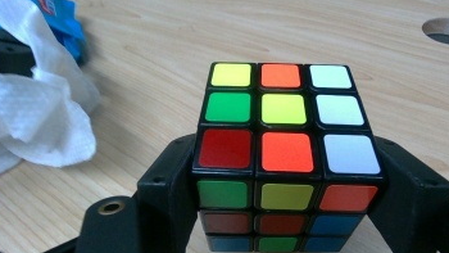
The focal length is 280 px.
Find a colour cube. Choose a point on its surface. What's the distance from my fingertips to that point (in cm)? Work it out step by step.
Where the fingertips would meet: at (274, 158), depth ≈ 11.2 cm
Colour cube: at (289, 176), depth ≈ 7.4 cm
Ahead = object depth − fingertip depth = 7.4 − 11.2 = -3.8 cm
Right of the fingertips ≈ 0.1 cm
Down from the fingertips ≈ 0.2 cm
Distance = √(ahead² + right² + down²) = √((-3.8)² + 0.1² + 0.2²) = 3.8 cm
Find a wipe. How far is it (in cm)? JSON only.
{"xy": [36, 130], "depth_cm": 15.4}
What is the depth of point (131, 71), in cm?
26.4
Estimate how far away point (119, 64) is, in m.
0.273
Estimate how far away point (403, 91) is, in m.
0.215
